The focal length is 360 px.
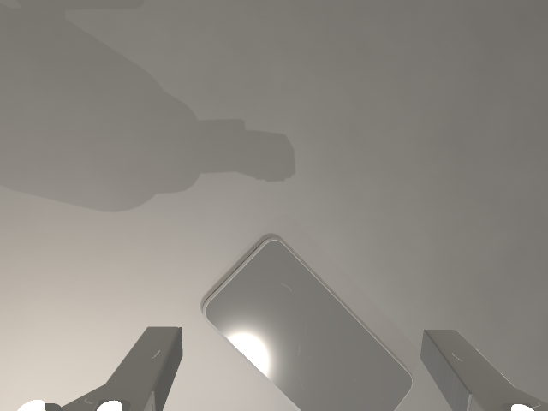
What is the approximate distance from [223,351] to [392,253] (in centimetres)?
13.9

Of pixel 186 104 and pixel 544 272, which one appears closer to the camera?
pixel 186 104

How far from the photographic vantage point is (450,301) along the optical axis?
0.276 metres

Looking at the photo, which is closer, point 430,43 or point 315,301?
point 315,301

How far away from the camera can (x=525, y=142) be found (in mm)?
304

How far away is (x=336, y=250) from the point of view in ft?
0.850

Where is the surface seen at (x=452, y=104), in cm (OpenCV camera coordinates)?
(14.4, -8.1, 29.2)

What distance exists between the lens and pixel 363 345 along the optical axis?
0.816 ft

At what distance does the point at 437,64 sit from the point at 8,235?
32.9 centimetres

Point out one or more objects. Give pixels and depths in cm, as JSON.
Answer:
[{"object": "phone", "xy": [304, 336], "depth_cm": 24.0}]

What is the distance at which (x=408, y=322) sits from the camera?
0.875 feet

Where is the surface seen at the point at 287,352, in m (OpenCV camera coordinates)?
(0.009, 0.097, 0.237)

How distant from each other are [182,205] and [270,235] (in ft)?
0.205

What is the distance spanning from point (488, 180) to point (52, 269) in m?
0.323

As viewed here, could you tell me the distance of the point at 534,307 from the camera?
29.2 cm

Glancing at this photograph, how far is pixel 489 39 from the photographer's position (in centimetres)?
30.5

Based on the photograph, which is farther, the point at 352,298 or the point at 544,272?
the point at 544,272

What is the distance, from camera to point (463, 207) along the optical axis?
0.285 meters
